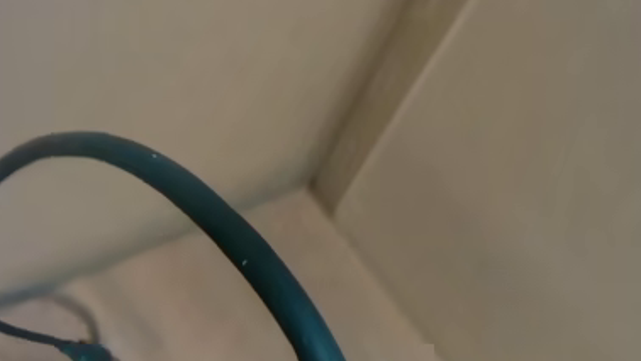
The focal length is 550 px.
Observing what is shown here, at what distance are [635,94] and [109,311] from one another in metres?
0.504

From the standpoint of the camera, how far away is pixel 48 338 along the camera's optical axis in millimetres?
517

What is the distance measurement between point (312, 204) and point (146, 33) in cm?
35.8

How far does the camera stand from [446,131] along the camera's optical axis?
54.1cm

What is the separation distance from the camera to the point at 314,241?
681 mm

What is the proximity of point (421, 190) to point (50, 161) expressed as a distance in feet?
1.135

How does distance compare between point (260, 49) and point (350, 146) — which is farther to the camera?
point (350, 146)

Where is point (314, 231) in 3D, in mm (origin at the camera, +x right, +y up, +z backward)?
(-6, -64, -691)

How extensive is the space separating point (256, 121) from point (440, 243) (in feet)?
0.759

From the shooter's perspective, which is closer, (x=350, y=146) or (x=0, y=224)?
(x=0, y=224)

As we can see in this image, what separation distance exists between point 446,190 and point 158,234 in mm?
310

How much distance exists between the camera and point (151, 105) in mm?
458

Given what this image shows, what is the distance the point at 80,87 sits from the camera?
1.323ft

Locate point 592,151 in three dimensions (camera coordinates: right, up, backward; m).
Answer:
(0.223, 0.024, -0.432)

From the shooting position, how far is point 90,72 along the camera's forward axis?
15.69 inches

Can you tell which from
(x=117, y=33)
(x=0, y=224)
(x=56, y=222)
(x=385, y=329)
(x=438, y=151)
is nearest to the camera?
(x=117, y=33)

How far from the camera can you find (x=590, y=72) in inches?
16.41

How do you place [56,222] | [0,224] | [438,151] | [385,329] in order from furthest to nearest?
[385,329] > [438,151] > [56,222] > [0,224]

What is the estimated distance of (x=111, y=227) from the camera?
561 millimetres

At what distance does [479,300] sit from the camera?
56.8cm

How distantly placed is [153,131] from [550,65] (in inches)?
13.14

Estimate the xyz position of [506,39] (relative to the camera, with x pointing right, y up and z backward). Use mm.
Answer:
(160, 121, -466)
